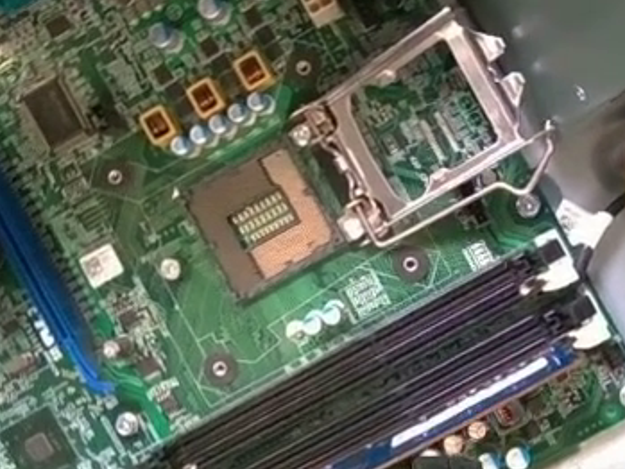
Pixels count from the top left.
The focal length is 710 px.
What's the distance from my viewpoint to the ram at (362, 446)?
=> That's 23.0 cm.
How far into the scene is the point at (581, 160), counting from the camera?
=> It's roughly 23.5 cm from the lens.
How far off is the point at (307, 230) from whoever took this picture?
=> About 24.1 cm from the camera.
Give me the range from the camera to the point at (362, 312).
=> Estimated at 23.9 cm.
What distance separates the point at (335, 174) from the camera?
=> It's roughly 24.0 cm from the lens.
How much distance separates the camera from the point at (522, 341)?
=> The camera is 22.4 cm from the point at (522, 341).
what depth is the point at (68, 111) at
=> Looks like 25.6 cm.
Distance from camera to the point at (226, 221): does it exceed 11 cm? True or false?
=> true
